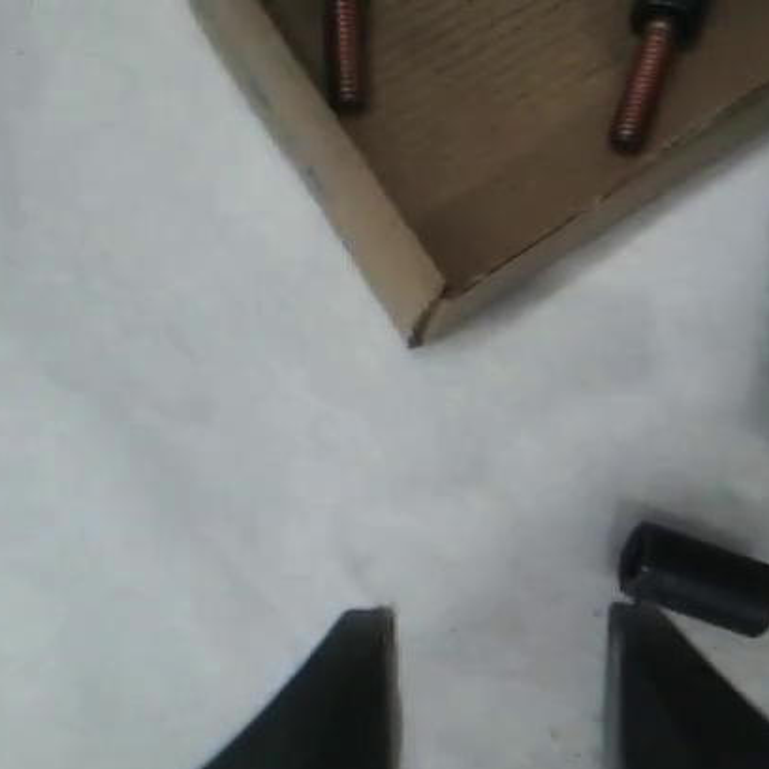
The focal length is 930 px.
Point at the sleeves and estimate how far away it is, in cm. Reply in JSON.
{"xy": [698, 578], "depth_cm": 21.3}
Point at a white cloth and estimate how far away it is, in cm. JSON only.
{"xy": [117, 472], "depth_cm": 20.5}
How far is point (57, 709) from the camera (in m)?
0.198
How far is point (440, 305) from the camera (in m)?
0.186
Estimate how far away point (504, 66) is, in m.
0.231
